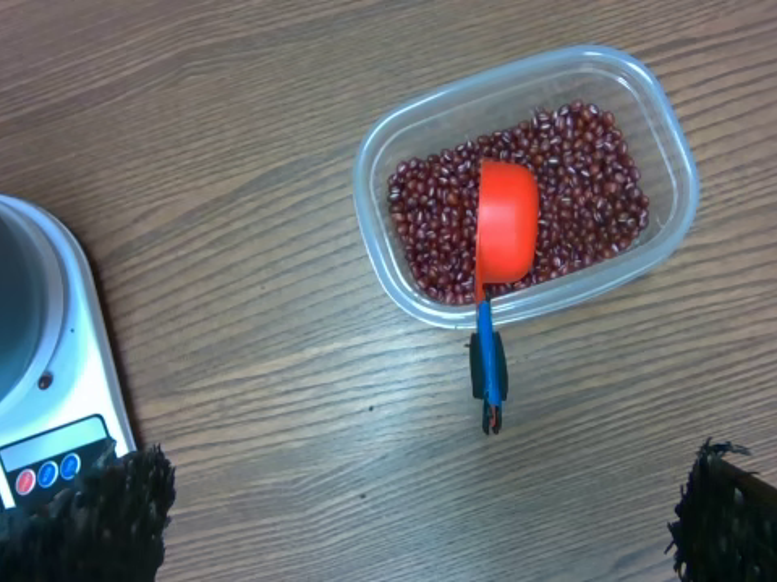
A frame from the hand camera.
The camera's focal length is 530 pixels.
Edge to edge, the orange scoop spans 1.1 in.
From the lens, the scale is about 12.1 in away.
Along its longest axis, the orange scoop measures 2.3 in.
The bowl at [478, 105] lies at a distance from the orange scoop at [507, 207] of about 2.4 in.
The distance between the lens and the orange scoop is 9.8 in.
